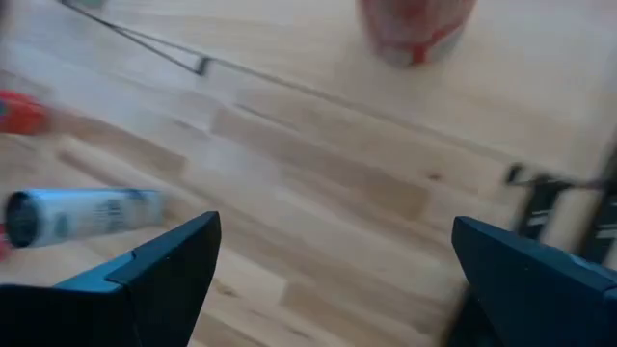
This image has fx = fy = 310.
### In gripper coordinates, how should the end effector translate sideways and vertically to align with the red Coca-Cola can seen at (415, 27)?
3.9 cm to the right, 6.9 cm up

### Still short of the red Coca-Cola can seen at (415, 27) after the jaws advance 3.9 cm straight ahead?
yes

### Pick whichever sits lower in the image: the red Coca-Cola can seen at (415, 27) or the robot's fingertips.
the robot's fingertips

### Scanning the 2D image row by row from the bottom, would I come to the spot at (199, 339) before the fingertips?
yes

